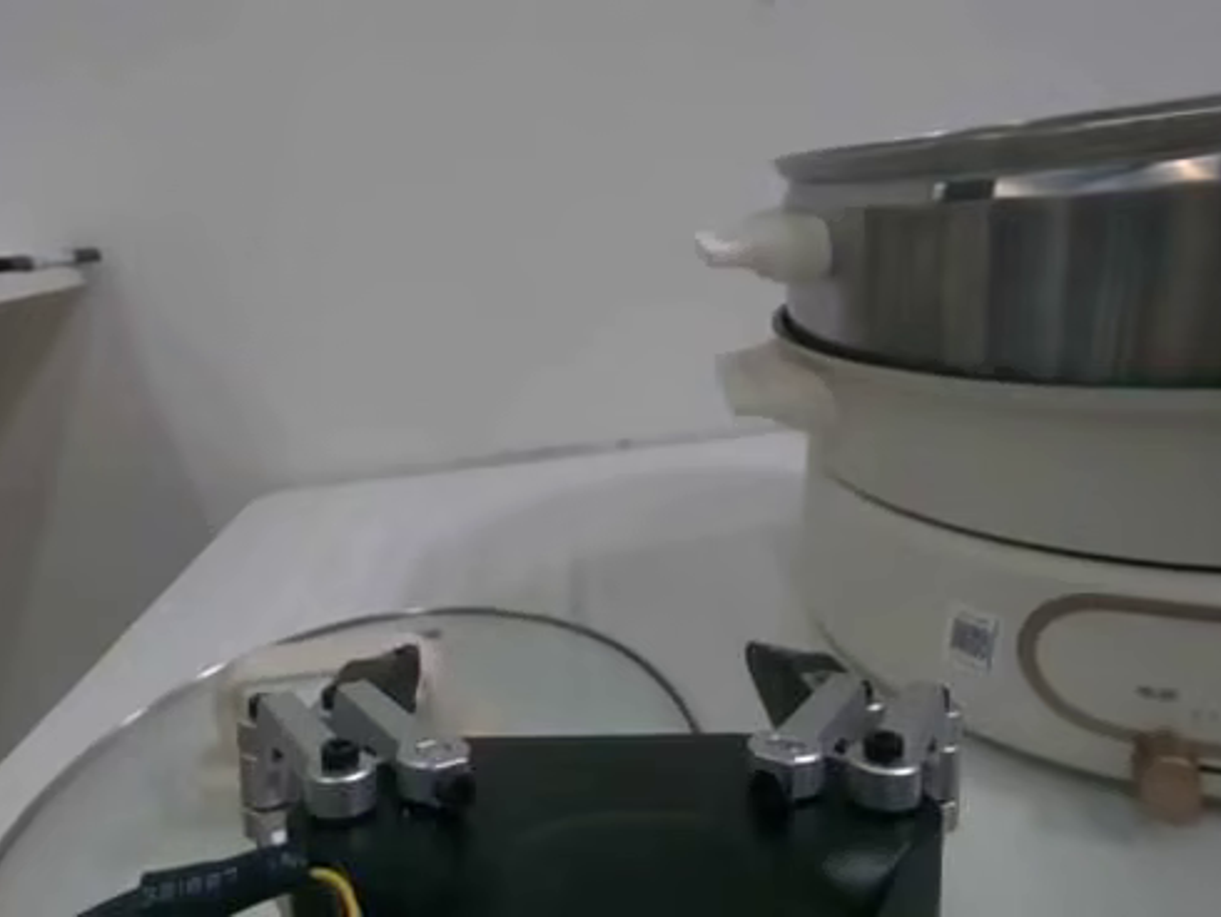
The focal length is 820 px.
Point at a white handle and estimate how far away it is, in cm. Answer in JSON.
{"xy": [776, 242], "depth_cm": 31.0}
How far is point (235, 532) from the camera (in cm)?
62.8
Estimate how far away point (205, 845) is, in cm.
30.6
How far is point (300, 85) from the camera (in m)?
0.61
